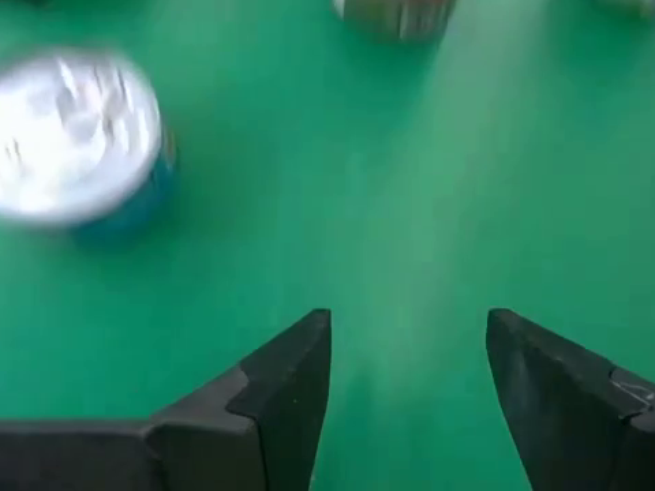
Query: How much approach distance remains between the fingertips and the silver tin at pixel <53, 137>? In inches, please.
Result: about 3.6in
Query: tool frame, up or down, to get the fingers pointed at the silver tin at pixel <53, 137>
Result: up
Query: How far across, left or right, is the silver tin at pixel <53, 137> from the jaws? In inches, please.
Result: left: 5.7in
